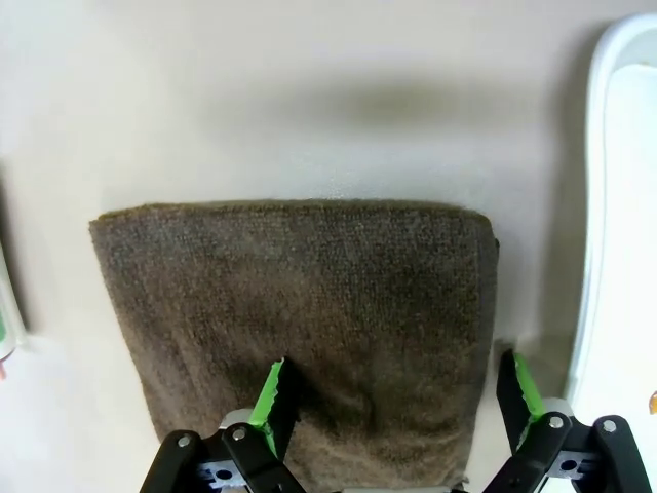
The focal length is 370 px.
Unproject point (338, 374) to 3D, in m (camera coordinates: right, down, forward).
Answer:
(0.006, 0.045, 0.142)

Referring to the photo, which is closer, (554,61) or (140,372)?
(554,61)

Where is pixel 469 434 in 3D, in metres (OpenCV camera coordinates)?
(0.064, 0.077, 0.143)

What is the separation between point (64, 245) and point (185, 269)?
7.8 centimetres

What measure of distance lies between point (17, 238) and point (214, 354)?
0.138 m

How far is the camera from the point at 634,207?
10.9cm

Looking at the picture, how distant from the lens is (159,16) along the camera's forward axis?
0.120 meters

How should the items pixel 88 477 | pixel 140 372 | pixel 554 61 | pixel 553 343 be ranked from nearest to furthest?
pixel 554 61 < pixel 553 343 < pixel 140 372 < pixel 88 477

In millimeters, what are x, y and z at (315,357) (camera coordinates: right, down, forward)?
(-3, 38, 141)

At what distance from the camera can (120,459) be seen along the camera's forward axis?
7.62 inches

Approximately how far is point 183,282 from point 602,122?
0.171 meters

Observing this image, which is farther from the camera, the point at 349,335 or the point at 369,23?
the point at 349,335

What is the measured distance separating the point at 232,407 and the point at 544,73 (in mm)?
183

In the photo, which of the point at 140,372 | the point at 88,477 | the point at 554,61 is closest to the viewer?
the point at 554,61

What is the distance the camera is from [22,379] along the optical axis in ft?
0.644

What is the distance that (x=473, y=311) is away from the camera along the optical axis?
0.126 m

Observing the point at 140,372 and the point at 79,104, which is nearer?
the point at 79,104

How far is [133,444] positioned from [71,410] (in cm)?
5.2

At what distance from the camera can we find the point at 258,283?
0.446ft

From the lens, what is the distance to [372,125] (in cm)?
12.0

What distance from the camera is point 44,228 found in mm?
156

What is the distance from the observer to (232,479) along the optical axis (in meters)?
0.084

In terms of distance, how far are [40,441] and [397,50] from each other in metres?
0.353
